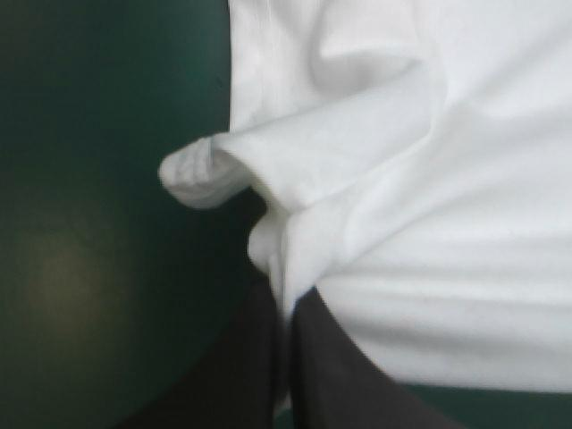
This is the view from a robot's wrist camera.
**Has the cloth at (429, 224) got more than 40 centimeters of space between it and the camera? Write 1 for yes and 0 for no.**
0

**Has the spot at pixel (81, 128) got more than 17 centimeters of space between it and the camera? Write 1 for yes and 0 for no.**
1

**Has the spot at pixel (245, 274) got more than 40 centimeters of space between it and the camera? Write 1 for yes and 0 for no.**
0

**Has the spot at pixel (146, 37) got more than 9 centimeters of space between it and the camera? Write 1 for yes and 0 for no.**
1

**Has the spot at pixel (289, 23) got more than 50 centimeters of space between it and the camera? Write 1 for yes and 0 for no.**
0

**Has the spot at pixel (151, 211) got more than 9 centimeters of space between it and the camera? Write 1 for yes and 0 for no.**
1

